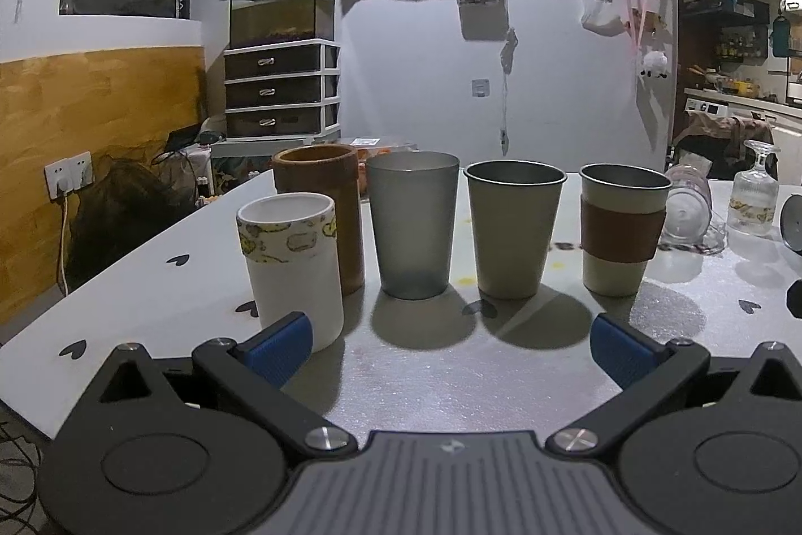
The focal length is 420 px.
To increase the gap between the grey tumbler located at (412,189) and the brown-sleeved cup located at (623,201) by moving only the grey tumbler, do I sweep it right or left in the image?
left
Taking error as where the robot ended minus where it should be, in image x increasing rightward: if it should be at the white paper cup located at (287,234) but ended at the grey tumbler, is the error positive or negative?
positive
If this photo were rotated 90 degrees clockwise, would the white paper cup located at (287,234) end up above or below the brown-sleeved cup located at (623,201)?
above
